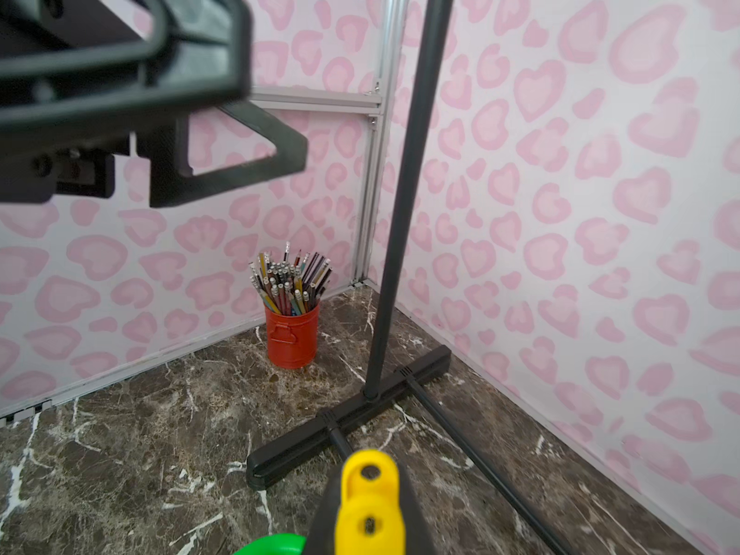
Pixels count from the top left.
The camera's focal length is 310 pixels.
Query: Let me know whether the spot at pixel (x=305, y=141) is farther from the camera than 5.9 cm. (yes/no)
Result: yes
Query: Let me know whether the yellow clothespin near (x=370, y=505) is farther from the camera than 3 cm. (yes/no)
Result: yes
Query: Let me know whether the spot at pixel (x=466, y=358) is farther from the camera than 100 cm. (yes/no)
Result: no
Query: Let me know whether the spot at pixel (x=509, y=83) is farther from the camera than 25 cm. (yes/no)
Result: yes
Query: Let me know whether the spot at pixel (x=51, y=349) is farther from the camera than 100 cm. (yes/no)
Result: no
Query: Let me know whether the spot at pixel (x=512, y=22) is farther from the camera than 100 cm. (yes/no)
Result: no
